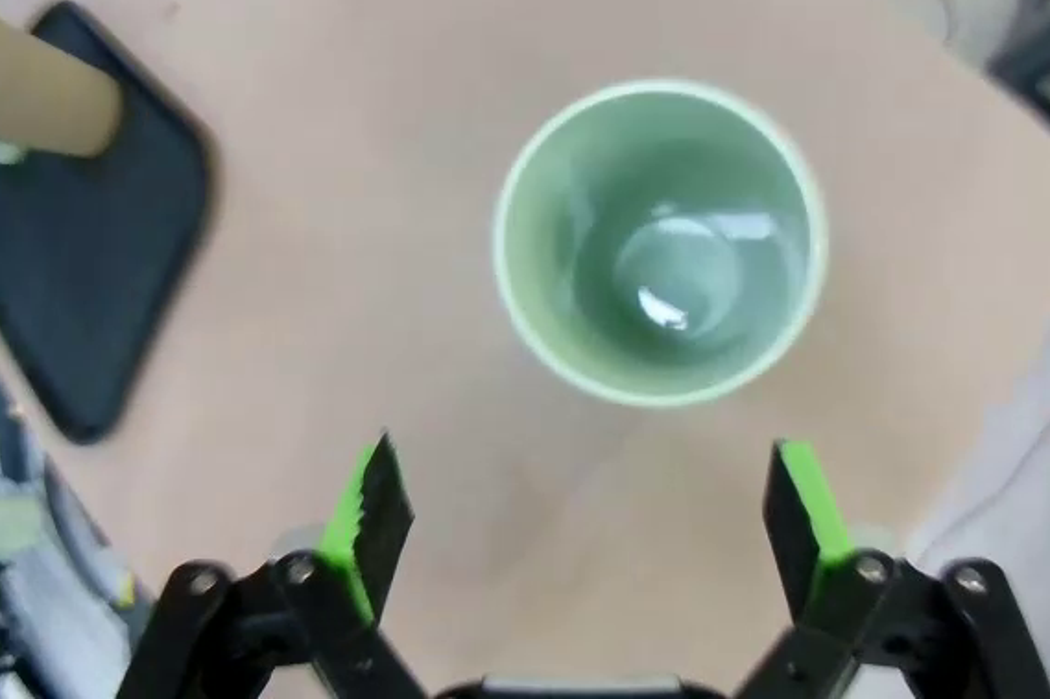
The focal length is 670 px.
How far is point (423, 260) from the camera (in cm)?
35.5
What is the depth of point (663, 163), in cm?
24.7
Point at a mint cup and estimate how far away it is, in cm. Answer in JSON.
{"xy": [663, 229], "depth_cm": 32.9}
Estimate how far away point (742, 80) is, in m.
0.329
